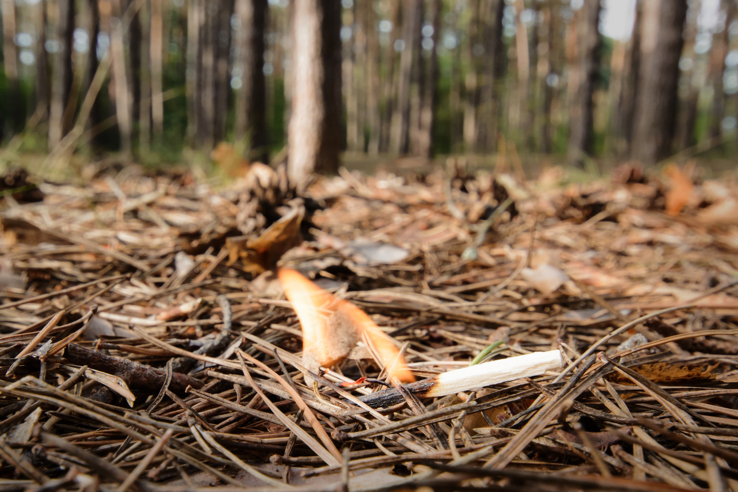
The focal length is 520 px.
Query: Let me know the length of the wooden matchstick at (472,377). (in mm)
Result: roughly 40 millimetres
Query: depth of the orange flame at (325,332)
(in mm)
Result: roughly 121 millimetres
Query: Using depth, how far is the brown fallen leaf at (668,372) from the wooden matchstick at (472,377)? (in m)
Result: roughly 0.041 metres
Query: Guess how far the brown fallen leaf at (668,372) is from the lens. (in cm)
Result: roughly 10.6 centimetres
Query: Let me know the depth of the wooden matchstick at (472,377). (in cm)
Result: roughly 10.2 centimetres
